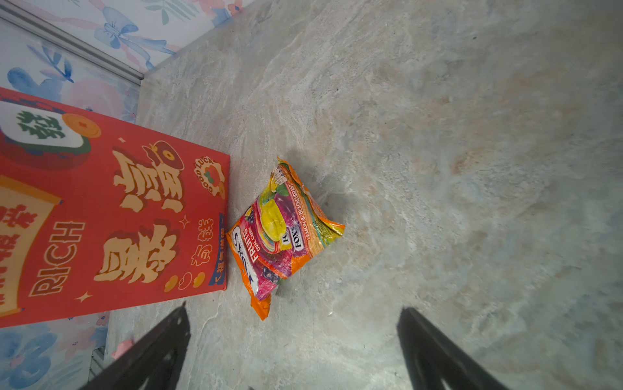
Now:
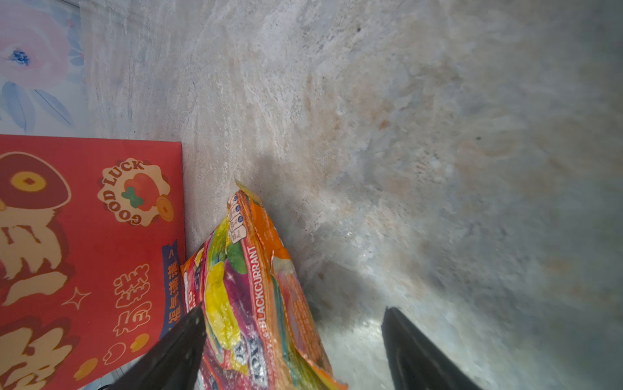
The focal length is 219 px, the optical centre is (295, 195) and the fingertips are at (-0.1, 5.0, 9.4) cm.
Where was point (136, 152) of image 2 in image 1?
[209, 154]
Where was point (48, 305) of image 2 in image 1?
[174, 218]
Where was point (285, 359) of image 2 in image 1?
[313, 225]
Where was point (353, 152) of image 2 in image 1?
[339, 138]
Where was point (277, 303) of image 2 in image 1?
[307, 203]
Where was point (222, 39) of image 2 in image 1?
[265, 97]
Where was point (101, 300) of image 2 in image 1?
[192, 230]
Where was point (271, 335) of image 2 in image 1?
[306, 216]
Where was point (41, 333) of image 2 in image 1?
[169, 234]
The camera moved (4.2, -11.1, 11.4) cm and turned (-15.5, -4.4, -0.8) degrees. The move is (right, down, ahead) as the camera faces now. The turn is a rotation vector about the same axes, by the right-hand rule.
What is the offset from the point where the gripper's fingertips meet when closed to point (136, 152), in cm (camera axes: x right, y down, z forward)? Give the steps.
Match in image 1: (209, 154)
Lens distortion: small
Corrected for the turn = (209, 154) rotated by (15.5, 4.4, 0.8) degrees = (222, 89)
Shift in x = 222 - 136 = 86 px
Pixels from centre = 222 - 295 = -73 px
Depth = (focal length * move right - pixels from centre * move ahead) / shift = (219 * 4.2 - (-73) * 11.4) / 86 = (919.8 - (-832.2)) / 86 = 1752 / 86 = 20.4 cm
Right of the camera ≈ -14.8 cm
Down from the camera ≈ -3.7 cm
Offset = (right, down, depth) - fingertips = (-14.8, -3.7, 20.4) - (-0.1, 5.0, 9.4) = (-14.7, -8.7, 11.0) cm
If I closed now, would that point be between the fingertips? no
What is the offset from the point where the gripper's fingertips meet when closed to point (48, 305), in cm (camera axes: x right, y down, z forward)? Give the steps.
Match in image 1: (174, 218)
Lens distortion: small
Corrected for the turn = (174, 218) rotated by (15.5, 4.4, 0.8) degrees = (194, 157)
Shift in y = 157 - 305 = -148 px
Pixels from centre = 157 - 195 = -38 px
Depth = (focal length * move down - pixels from centre * move ahead) / shift = (219 * (-11.1) - (-38) * 11.4) / (-148) = (-2430.9 - (-433.2)) / (-148) = -1997.7 / (-148) = 13.5 cm
Right of the camera ≈ -15.3 cm
Down from the camera ≈ 6.4 cm
Offset = (right, down, depth) - fingertips = (-15.3, 6.4, 13.5) - (-0.1, 5.0, 9.4) = (-15.2, 1.4, 4.1) cm
If I closed now, would that point be between the fingertips? no
